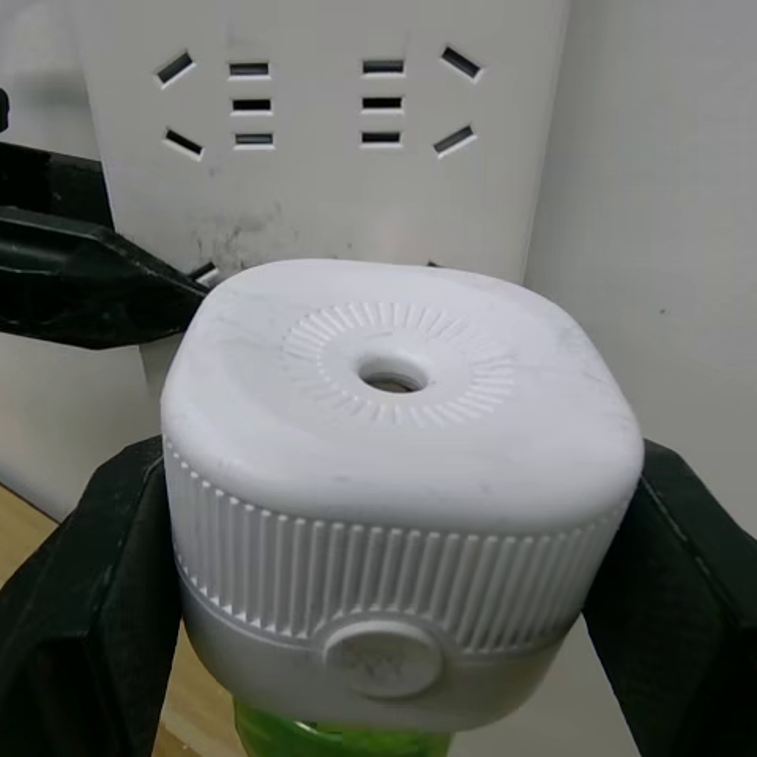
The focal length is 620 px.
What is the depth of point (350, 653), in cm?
6.8
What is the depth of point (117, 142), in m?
0.117
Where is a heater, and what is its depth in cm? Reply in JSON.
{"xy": [398, 475], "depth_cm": 6.1}
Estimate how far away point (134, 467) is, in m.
0.081
